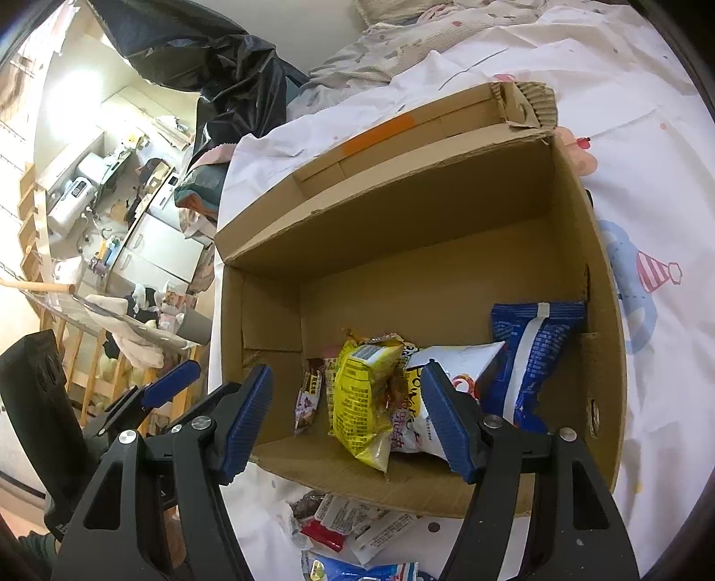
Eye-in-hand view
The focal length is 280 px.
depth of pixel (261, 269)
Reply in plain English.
That's 26.1 centimeters.

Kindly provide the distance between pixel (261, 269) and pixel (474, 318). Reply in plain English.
Straight line: 19.9 centimeters.

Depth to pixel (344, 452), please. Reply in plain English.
It's about 20.9 centimeters away.

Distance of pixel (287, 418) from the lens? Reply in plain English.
Pixel (287, 418) sits about 26.5 centimeters away.

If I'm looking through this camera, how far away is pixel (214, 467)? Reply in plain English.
It's 6.0 centimeters away.

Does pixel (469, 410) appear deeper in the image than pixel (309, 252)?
no

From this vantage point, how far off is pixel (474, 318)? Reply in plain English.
Maybe 20.0 centimeters.

